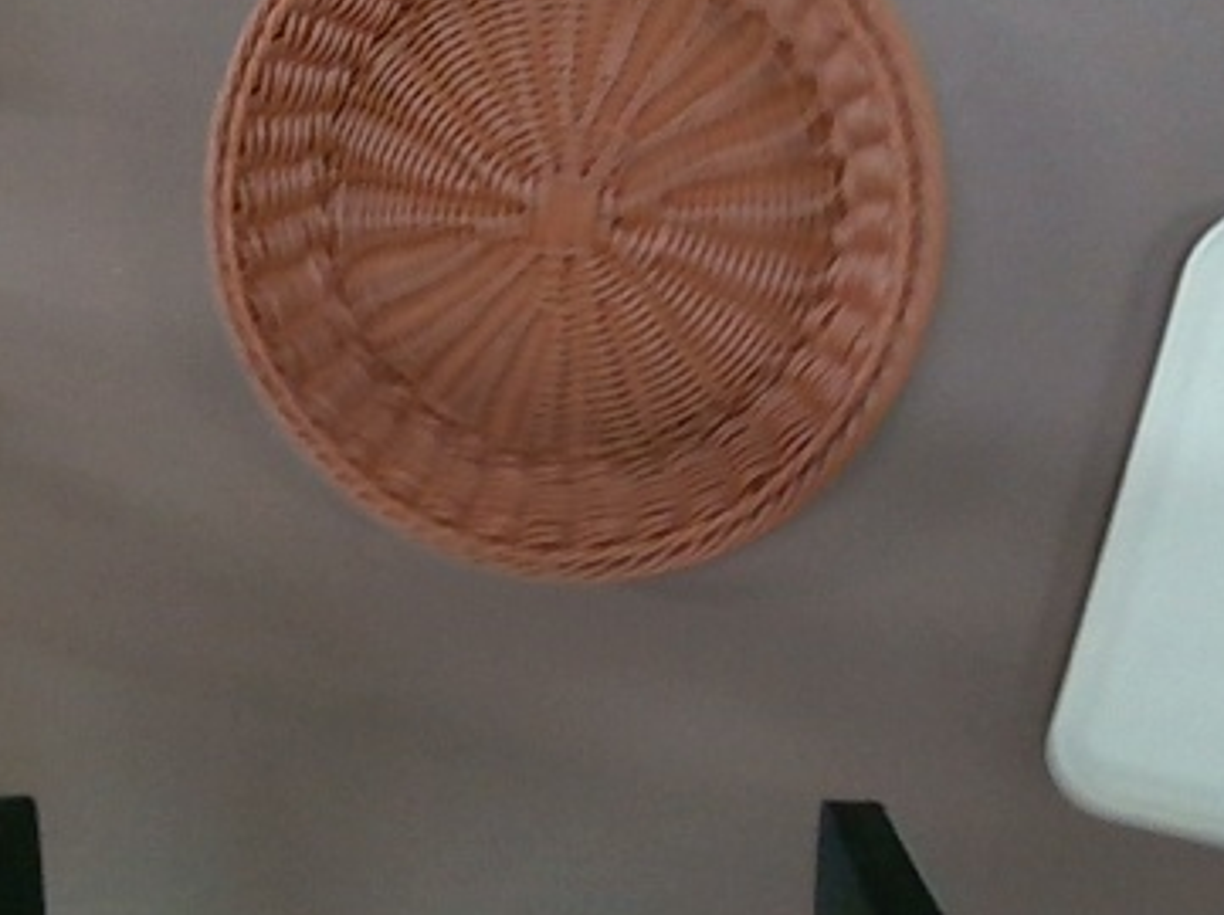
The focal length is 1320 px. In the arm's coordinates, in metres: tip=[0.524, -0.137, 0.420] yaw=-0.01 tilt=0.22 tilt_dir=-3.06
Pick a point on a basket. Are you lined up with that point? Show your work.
Basket: at (571, 201)
Where the gripper would land: (713, 344)
Error right in the picture ≈ -0.060 m
Error up in the picture ≈ 0.059 m
Picture right, in the arm's axes = (cos(yaw), sin(yaw)) = (cos(-0.01), sin(-0.01)) = (1.000, -0.010)
Picture up, in the arm's axes = (-sin(yaw), cos(yaw)) = (0.010, 1.000)
Move = error right * picture right + error up * picture up = -0.060 * (1.000, -0.010) + 0.059 * (0.010, 1.000) = (-0.059, 0.060) m
Target = tip + move = (0.524, -0.137) + (-0.059, 0.060) = (0.465, -0.077) m
Distance to move = sqrt((-0.059)^2 + 0.060^2) = 0.084 m
Lined up (within 0.02 m)? 0.084 >= 0.02, so no
